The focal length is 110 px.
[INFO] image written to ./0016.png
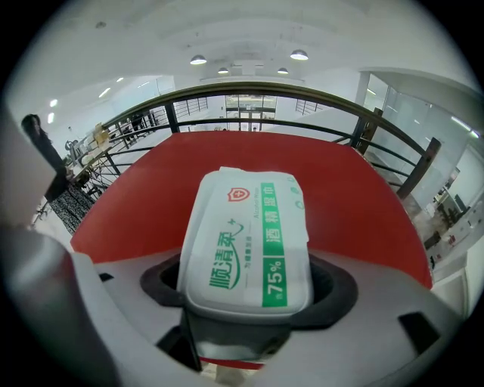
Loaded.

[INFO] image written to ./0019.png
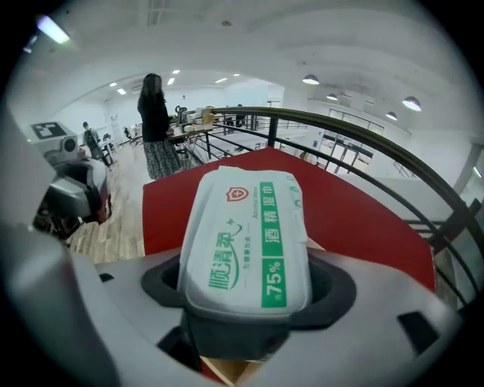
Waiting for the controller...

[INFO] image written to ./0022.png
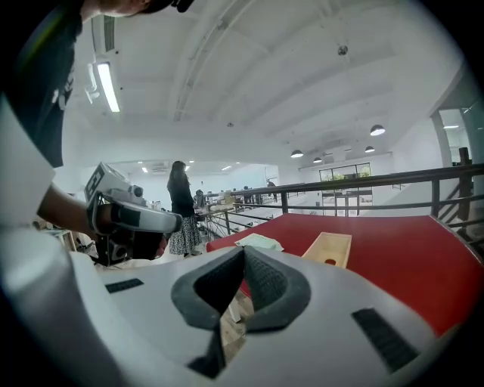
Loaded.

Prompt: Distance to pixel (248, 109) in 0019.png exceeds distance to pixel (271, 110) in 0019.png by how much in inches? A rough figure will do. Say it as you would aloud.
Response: Seven inches.

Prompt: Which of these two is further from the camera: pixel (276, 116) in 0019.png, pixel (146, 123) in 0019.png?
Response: Pixel (146, 123) in 0019.png.

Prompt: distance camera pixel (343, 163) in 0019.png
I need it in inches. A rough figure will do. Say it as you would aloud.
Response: Twenty-three inches.

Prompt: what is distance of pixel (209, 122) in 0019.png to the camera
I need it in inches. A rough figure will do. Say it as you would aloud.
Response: Fifty-six inches.

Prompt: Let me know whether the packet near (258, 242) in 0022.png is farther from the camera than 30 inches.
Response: Nope.

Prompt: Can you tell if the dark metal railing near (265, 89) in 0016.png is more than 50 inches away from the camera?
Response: Nope.

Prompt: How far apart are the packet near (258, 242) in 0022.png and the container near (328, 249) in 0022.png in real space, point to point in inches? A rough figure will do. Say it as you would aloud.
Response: Twelve inches.

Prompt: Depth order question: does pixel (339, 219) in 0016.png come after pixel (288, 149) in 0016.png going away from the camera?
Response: Nope.

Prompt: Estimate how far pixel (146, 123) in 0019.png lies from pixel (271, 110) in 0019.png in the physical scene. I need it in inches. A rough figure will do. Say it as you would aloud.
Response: Fifty-nine inches.

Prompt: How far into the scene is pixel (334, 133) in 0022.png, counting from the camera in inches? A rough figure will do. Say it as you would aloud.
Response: One hundred seventy-four inches.

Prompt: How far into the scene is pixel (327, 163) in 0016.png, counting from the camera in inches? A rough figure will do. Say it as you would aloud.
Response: Sixteen inches.

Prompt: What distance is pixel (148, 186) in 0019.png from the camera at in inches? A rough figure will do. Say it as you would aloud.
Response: Sixteen inches.

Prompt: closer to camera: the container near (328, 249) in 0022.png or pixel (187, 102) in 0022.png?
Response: The container near (328, 249) in 0022.png.

